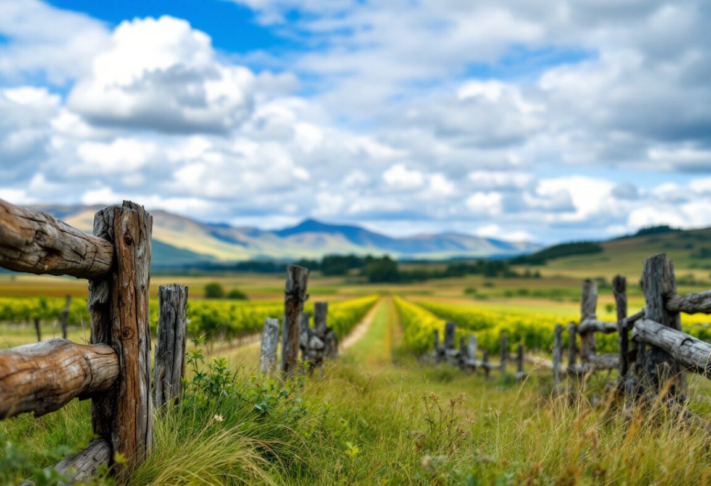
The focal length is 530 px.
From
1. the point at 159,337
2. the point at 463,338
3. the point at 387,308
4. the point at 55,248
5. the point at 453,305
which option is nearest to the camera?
the point at 55,248

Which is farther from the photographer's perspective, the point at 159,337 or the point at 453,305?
the point at 453,305

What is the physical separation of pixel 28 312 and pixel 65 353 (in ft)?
129

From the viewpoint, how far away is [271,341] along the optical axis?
888 cm

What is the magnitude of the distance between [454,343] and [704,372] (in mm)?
18155

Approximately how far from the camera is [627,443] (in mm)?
3648

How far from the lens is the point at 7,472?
116 inches

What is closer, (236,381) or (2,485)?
(2,485)

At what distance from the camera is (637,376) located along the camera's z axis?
6609 millimetres

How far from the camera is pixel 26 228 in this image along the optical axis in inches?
101

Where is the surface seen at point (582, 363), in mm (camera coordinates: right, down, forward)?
(4564, 2428, 10688)

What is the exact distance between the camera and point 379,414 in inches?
203

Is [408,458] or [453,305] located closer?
[408,458]

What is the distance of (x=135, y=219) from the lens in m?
3.68

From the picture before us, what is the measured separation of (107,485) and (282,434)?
5.58ft

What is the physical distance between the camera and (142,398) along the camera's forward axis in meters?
3.68

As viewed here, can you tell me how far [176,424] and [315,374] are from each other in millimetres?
4812

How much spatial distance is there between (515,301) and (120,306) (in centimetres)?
8043

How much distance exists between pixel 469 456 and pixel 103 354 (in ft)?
8.43

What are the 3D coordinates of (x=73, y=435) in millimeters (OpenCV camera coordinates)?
(-2043, 1391, 3844)

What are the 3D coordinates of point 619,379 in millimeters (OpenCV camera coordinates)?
(3544, 1832, 7117)

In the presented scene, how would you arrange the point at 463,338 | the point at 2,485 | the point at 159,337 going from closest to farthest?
the point at 2,485, the point at 159,337, the point at 463,338

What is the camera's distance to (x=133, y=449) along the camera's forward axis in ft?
11.6
